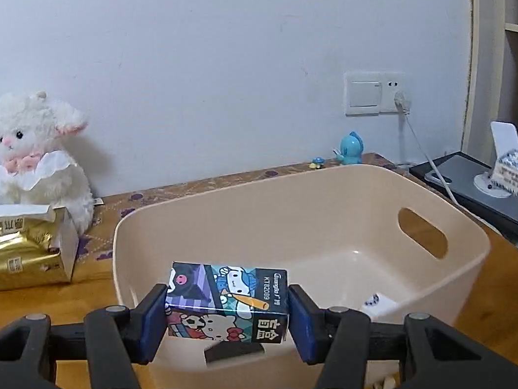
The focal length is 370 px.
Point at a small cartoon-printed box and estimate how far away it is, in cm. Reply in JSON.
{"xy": [209, 301], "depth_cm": 13.4}
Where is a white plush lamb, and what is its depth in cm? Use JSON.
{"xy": [34, 168], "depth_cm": 46.9}
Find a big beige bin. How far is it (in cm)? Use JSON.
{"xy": [330, 226], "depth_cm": 42.0}
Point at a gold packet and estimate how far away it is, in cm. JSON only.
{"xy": [15, 251], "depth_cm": 40.5}
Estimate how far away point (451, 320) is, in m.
0.27
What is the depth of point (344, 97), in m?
0.69
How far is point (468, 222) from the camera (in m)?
0.28
